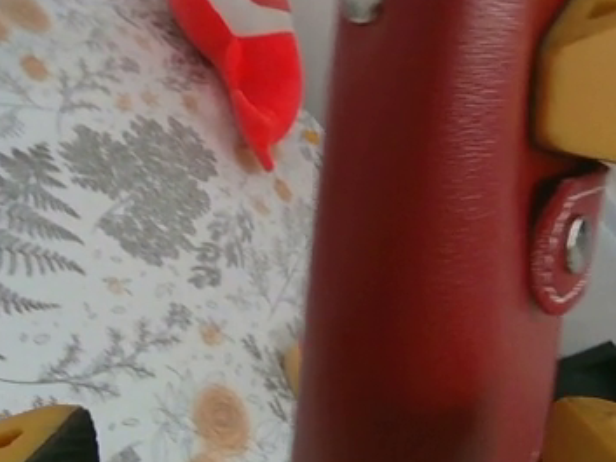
(1) Camera-to-spot at pixel (210, 288) range? Answer in mm.
Solution: 440
(2) what is distance of the spot at pixel (192, 408) to the camera
Answer in mm.
Solution: 374
(3) camera to the spot at pixel (581, 260) distance pls
Answer in mm.
Solution: 111
(4) Please tell me whether the spot at pixel (84, 225) or the spot at pixel (346, 6) is farther from the camera.
Solution: spot at pixel (84, 225)
(5) camera to the spot at pixel (34, 101) distance pls
Answer in mm.
Solution: 419
